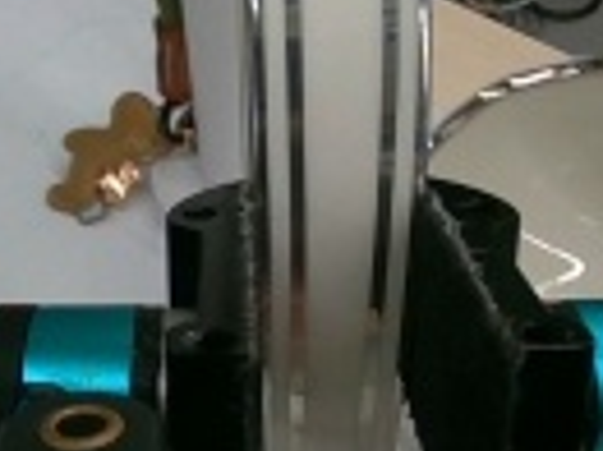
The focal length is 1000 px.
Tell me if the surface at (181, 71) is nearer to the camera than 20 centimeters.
No.
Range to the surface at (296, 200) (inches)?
~3.8 inches.
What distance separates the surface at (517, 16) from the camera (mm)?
~1464 millimeters.
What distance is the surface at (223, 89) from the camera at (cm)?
~34.2 centimeters.
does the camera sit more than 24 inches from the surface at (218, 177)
No.
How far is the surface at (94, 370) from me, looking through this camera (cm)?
~8.1 centimeters.
